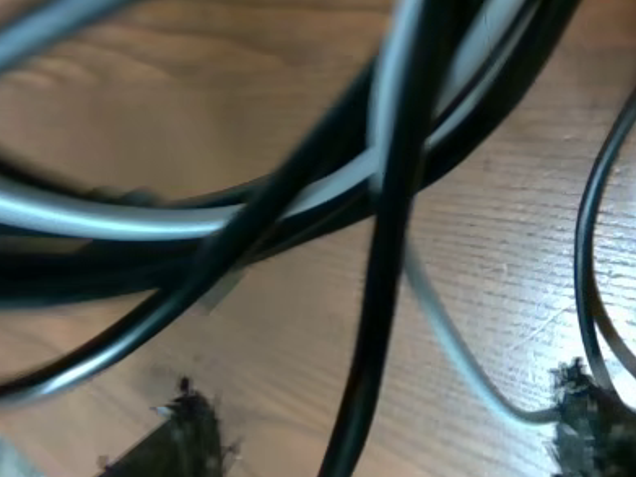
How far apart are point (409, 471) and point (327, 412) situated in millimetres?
50

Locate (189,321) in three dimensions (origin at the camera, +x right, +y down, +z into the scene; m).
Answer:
(-0.078, 0.051, 0.336)

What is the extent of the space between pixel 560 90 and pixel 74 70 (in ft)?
1.010

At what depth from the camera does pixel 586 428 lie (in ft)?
0.241

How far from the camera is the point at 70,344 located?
48.2 cm

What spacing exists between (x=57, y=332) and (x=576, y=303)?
0.465 meters

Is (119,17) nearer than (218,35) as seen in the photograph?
No

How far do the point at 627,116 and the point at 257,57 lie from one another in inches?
6.07

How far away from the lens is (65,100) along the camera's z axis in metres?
0.369

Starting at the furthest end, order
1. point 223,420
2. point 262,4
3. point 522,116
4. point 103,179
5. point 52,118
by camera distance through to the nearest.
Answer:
1. point 52,118
2. point 103,179
3. point 223,420
4. point 262,4
5. point 522,116

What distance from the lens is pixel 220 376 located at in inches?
12.87

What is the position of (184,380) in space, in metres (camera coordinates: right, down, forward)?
(-0.087, 0.094, 0.359)

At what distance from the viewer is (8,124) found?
447 mm

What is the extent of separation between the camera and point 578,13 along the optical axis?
0.143 meters

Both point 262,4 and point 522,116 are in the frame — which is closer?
point 522,116

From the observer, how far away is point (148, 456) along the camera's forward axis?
7.4cm

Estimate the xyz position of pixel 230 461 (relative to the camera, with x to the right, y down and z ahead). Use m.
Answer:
(-0.056, 0.144, 0.346)

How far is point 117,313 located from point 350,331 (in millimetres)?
230

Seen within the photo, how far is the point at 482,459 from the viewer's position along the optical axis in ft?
0.677

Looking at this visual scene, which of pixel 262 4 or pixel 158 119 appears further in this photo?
pixel 158 119

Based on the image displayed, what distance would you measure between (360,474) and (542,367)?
0.124 m

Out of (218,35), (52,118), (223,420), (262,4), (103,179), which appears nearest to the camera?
(262,4)

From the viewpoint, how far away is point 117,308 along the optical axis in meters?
0.401
